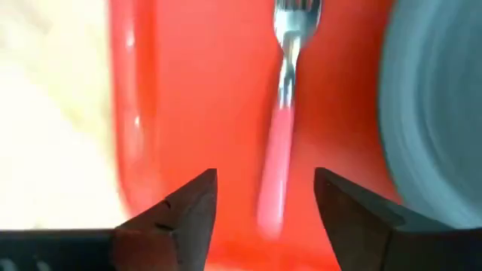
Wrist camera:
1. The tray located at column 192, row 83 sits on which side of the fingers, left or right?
Left.
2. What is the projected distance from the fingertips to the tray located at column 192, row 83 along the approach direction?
8 cm.
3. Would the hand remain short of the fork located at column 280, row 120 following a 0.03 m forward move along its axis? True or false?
True.
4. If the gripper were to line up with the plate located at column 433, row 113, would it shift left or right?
Right.
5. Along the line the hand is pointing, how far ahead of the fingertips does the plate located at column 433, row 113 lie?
3 cm.
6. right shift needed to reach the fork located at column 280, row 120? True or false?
True.
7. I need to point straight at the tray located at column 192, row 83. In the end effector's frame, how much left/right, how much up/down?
Left: 5 cm, up: 3 cm.
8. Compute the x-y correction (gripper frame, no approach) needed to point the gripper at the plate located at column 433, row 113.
Right: 9 cm, up: 2 cm.
